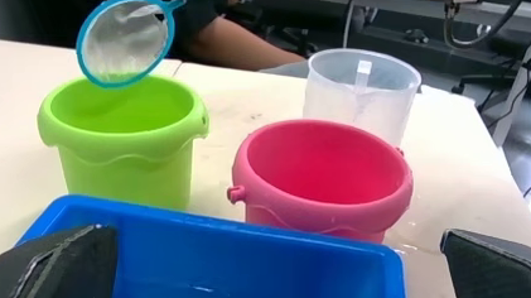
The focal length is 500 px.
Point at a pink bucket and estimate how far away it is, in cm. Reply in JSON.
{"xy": [307, 174], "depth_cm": 35.6}
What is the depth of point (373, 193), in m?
0.34
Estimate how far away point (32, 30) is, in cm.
92.9
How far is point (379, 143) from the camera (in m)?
0.33
